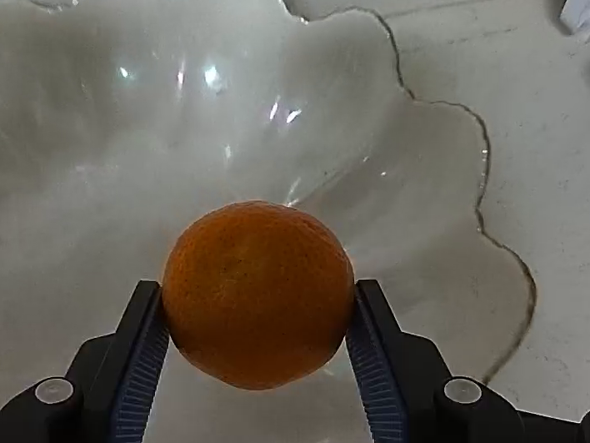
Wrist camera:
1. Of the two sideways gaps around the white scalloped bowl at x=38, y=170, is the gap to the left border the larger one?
no
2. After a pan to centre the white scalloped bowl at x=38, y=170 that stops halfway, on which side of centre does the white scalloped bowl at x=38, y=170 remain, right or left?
left
